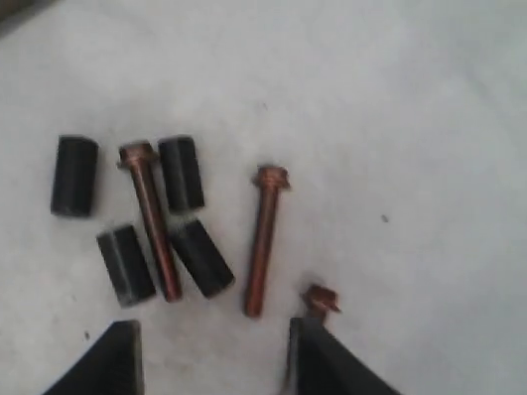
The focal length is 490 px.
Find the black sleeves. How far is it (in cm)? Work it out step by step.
Position in the image: (76, 177)
Endpoints: (71, 216), (80, 136)
Apparent size = sqrt((80 - 71)^2 + (216 - 136)^2) = 81 px
True size ≈ 3.6 cm
Depth = focal length * true size / apparent size = 490 * 3.6 / 81 = 21.8 cm
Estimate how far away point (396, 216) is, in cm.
26.5
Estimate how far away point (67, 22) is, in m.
0.230
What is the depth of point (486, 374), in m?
0.271
